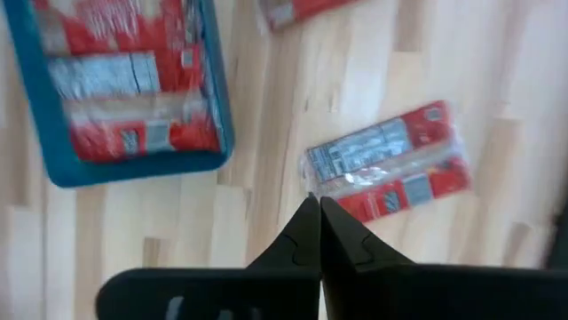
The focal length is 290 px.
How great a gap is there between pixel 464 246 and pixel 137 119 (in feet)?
1.307

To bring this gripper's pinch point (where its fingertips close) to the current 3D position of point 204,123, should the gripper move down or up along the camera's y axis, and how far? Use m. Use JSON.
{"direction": "up", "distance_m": 0.057}

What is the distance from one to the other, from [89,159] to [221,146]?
14.6cm

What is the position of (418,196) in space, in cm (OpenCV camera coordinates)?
(14.8, 3.9, 32.4)

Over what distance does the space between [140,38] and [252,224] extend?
23.3 centimetres

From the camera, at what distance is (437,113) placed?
1.026 feet

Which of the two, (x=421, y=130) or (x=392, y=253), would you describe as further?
(x=421, y=130)

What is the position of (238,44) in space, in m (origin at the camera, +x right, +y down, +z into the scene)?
(-0.055, -0.132, 0.320)

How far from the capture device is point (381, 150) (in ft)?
1.043

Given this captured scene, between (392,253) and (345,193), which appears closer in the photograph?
(392,253)

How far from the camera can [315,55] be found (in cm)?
31.7

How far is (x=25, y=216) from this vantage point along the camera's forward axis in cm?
36.8

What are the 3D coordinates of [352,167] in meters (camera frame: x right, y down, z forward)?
(0.073, 0.006, 0.323)

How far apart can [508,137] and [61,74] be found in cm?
48.2

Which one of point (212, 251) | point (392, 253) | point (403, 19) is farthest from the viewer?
point (212, 251)

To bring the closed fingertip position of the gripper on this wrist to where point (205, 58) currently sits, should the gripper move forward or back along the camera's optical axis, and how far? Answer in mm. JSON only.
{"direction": "forward", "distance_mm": 165}

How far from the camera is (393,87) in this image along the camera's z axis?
0.318 m

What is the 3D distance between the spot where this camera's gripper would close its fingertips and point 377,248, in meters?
0.044

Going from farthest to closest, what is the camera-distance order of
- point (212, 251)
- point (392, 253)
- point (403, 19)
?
1. point (212, 251)
2. point (403, 19)
3. point (392, 253)

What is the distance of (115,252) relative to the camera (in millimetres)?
364

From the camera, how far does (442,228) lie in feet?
1.114

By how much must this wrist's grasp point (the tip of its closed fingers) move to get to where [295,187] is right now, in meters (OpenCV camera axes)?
(-0.001, 0.011, 0.232)

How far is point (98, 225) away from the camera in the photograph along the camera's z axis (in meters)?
0.359

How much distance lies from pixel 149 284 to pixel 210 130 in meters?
0.262

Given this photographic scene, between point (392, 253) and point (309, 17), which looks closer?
point (392, 253)

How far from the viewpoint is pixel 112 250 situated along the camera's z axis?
36.4cm

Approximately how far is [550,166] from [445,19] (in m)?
0.207
